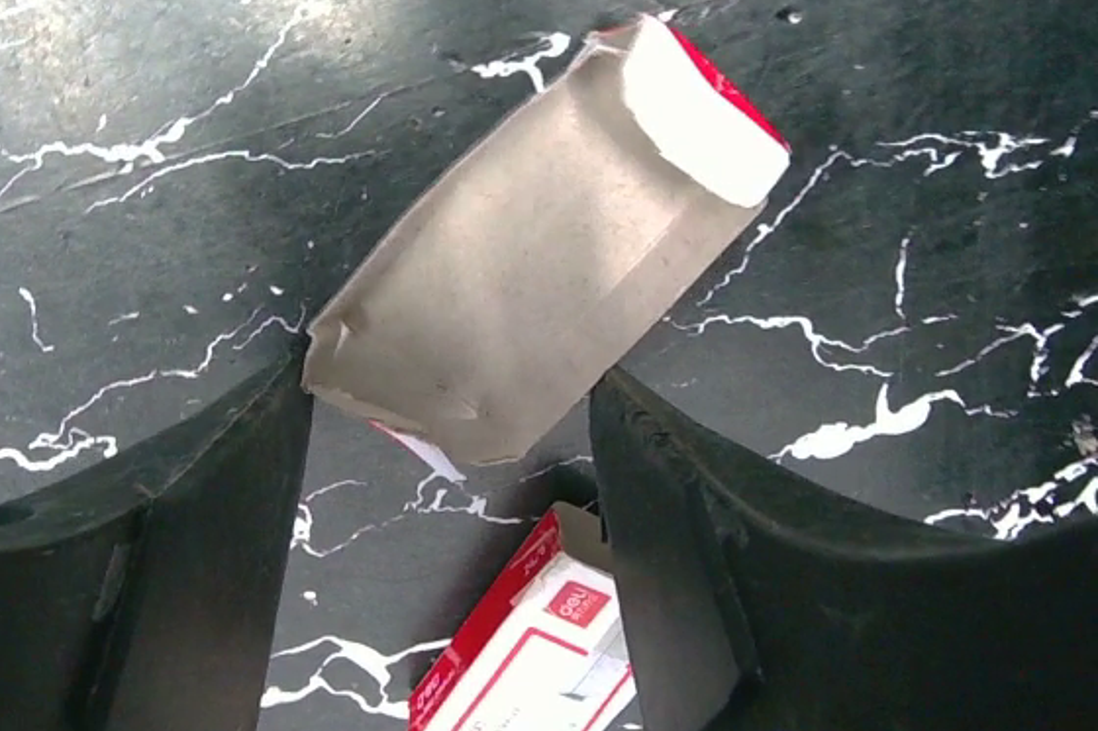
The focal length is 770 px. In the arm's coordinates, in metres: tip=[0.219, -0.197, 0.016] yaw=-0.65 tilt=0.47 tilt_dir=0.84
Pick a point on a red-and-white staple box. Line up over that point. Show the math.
Red-and-white staple box: pixel (530, 671)
Going straight down, the gripper lands at: (446, 375)
Error right in the picture ≈ 0.017 m
Error up in the picture ≈ -0.061 m
Picture right, in the arm's axes = (cos(yaw), sin(yaw)) = (cos(-0.65), sin(-0.65)) = (0.796, -0.605)
Picture up, in the arm's axes = (-sin(yaw), cos(yaw)) = (0.605, 0.796)
Move = error right × picture right + error up × picture up = 0.017 × (0.796, -0.605) + (-0.061) × (0.605, 0.796) = (-0.023, -0.059) m
New position = tip + move = (0.219, -0.197) + (-0.023, -0.059) = (0.196, -0.256) m
Length of the move = √((-0.023)² + (-0.059)²) = 0.063 m
Already lined up (within 0.02 m)? 0.063 ≥ 0.02, so no
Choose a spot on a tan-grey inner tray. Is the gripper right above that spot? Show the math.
Tan-grey inner tray: pixel (530, 281)
Going straight down, the gripper lands at: (446, 375)
Error right in the picture ≈ 0.011 m
Error up in the picture ≈ 0.035 m
Picture right, in the arm's axes = (cos(yaw), sin(yaw)) = (cos(-0.65), sin(-0.65)) = (0.796, -0.605)
Picture up, in the arm's axes = (-sin(yaw), cos(yaw)) = (0.605, 0.796)
Move = error right × picture right + error up × picture up = 0.011 × (0.796, -0.605) + 0.035 × (0.605, 0.796) = (0.030, 0.021) m
New position = tip + move = (0.219, -0.197) + (0.030, 0.021) = (0.249, -0.176) m
Length of the move = √(0.030² + 0.021²) = 0.037 m
Lined up (within 0.02 m)? 0.037 ≥ 0.02, so no
